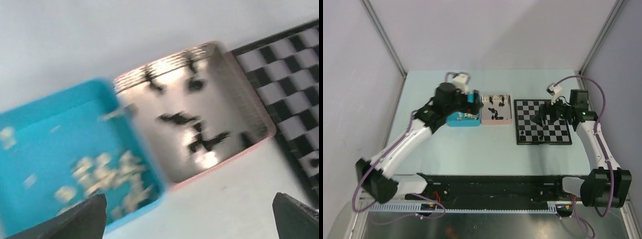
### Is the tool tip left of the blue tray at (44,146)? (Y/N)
N

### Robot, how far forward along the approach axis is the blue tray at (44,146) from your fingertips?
18.3 cm

